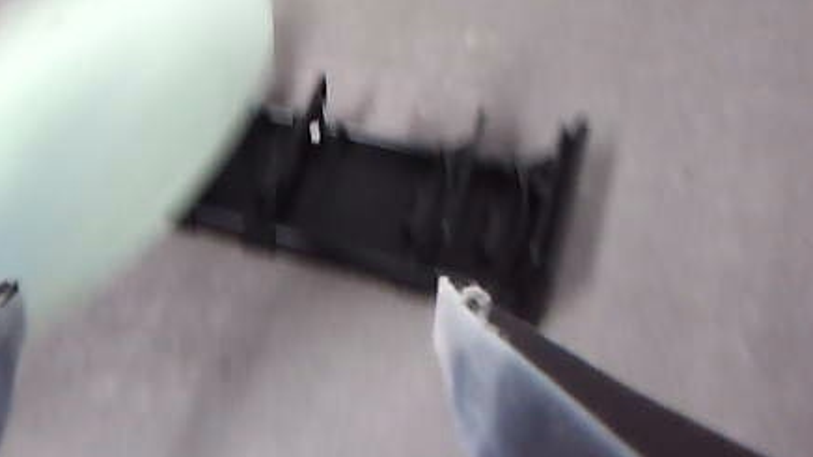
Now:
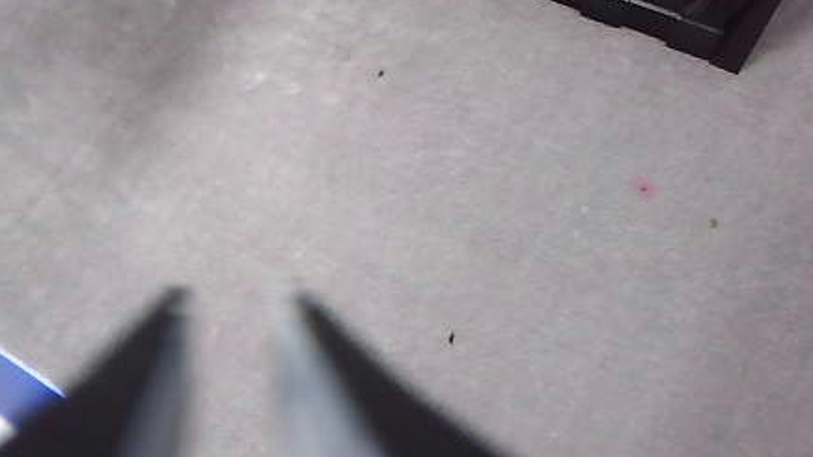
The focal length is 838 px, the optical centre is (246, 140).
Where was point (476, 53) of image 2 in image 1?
[311, 335]
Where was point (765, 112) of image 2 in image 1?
hidden
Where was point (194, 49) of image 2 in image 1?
[45, 361]
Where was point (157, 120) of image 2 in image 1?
[11, 443]
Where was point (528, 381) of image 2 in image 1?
out of view
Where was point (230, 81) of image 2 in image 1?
[83, 391]
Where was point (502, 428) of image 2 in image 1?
out of view
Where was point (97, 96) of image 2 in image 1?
out of view
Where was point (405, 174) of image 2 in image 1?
out of view
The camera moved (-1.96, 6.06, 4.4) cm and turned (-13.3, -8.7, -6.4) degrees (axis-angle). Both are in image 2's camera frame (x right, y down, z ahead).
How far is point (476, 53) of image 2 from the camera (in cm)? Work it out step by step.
Match in image 1: (311, 335)
Lens distortion: small
Without the rotation = (311, 335) rotated by (13.3, 8.7, 6.4) degrees = (427, 152)
Shift in y = 152 - 53 = 99 px
Pixels from centre = 152 - 140 = 12 px
Depth = (focal length * move down - pixels from centre * move ahead) / shift = (838 * 6.06 - 12 * 4.4) / 99 = (5078.28 - 52.8) / 99 = 5025.48 / 99 = 50.8 cm
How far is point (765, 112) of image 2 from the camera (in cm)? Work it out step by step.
Match in image 1: hidden, so can't triangulate
Estimated depth ~ 46.0 cm
